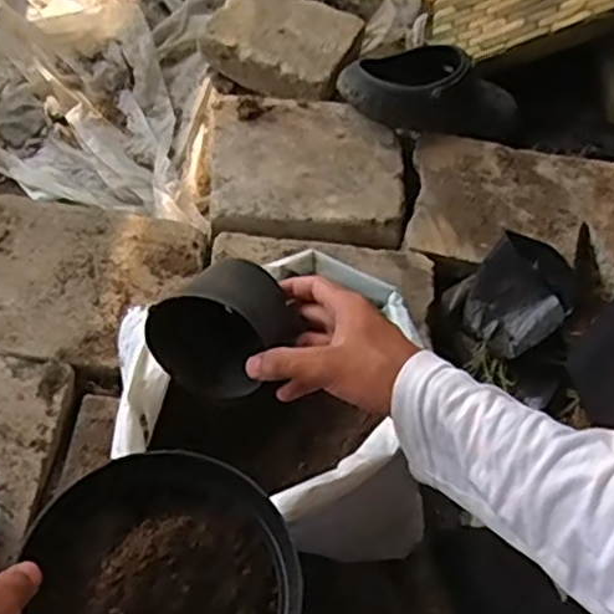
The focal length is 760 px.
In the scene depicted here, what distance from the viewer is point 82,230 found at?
87.7 centimetres

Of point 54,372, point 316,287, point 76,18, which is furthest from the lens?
point 76,18

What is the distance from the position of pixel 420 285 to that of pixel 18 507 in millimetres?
495

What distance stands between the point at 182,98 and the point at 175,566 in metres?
0.792

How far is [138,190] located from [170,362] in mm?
482

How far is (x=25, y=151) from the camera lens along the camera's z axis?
1027 millimetres

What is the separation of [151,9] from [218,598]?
1.008 metres

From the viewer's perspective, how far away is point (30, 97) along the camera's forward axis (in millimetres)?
1052

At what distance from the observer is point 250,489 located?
0.501 meters

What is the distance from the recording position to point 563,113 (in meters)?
1.137

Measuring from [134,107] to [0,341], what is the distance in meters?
0.441

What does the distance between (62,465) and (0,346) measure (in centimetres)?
14.6

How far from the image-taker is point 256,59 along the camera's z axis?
1.072m

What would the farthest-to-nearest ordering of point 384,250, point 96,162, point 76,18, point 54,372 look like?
point 76,18 > point 96,162 > point 384,250 > point 54,372

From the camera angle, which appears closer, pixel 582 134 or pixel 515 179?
pixel 515 179

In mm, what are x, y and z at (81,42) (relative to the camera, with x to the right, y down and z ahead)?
(-328, -384, 1111)

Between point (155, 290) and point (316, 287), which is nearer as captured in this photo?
point (316, 287)

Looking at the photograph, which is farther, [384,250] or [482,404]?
[384,250]

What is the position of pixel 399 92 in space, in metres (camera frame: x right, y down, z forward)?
(0.118, -0.273, 0.978)

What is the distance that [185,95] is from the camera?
1.114 meters

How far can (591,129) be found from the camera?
1.140 metres

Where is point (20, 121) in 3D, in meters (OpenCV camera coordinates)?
(-0.390, -0.253, 1.036)

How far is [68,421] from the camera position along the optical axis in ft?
2.523
